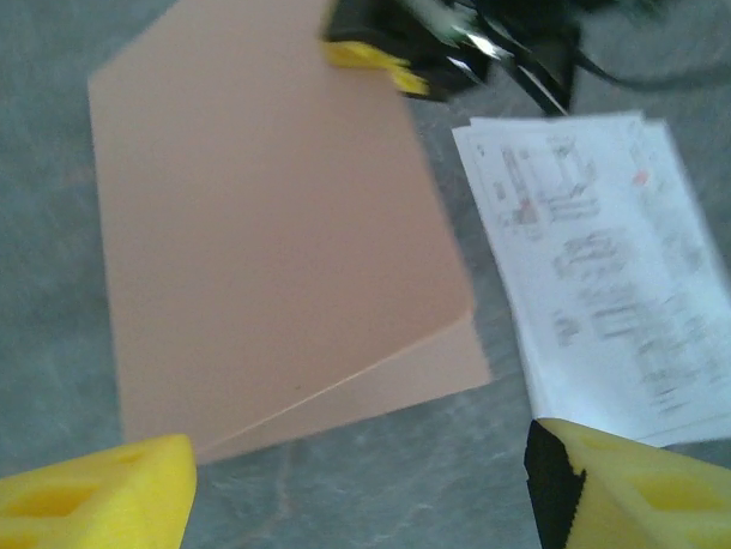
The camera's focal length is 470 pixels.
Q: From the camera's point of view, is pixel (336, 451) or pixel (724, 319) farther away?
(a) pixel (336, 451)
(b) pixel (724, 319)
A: b
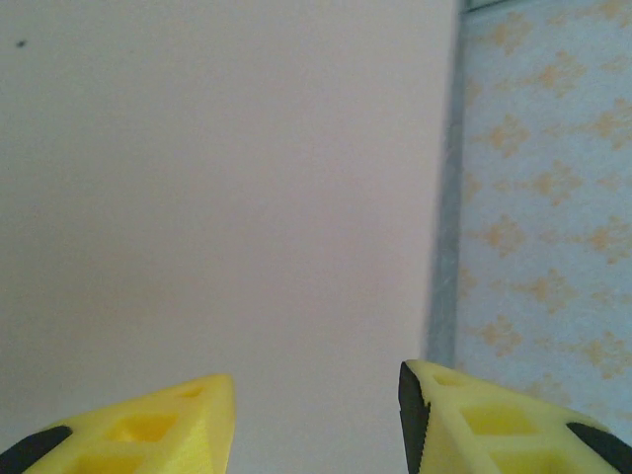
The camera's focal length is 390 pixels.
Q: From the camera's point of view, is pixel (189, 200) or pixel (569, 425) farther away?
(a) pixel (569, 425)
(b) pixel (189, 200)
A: b
